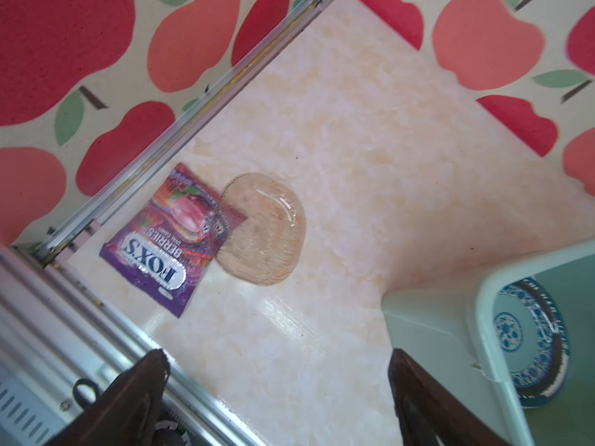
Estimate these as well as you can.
[request] To bring the candy bag at pixel 159,251 to the middle of the view, should the viewport pan right or left?
[reply] left
[request] If you faced the camera, which of your ears, right or left, would be farther from the candy bag at pixel 159,251?
[reply] left
